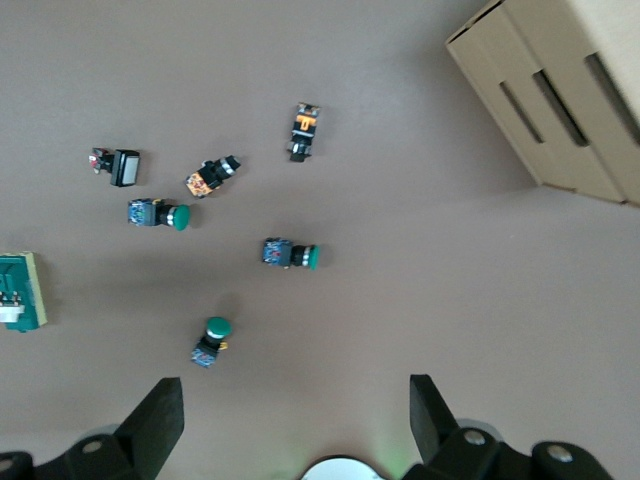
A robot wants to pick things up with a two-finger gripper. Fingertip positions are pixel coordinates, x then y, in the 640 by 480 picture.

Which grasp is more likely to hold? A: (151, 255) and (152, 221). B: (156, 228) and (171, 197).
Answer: B

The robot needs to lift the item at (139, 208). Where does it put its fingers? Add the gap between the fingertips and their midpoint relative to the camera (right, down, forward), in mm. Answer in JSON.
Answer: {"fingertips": [[161, 230], [163, 192]], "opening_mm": 57, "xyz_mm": [-235, -44, 567]}

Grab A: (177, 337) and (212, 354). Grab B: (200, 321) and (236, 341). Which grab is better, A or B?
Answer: B

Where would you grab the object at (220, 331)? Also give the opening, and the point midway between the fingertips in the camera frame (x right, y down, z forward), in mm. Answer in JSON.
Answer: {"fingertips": [[197, 331], [232, 348]], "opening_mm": 62, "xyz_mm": [-173, 158, 623]}

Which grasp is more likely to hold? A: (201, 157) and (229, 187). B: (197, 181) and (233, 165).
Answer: A

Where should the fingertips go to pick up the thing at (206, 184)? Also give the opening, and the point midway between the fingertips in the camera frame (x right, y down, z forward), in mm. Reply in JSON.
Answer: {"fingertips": [[200, 157], [229, 188]], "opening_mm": 58, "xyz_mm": [-153, -98, 552]}

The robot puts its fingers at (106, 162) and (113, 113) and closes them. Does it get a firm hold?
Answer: No

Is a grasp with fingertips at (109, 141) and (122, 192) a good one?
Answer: Yes

